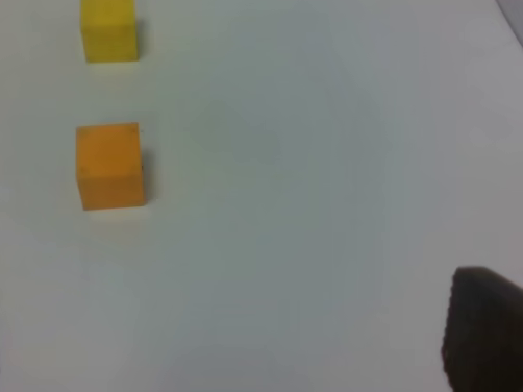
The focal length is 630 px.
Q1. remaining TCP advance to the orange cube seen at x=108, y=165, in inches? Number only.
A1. 9.9

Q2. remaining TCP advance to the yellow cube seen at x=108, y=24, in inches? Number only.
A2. 14.3

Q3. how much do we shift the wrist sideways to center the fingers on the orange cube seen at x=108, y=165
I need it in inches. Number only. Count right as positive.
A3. -1.8

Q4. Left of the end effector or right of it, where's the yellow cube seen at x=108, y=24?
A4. left

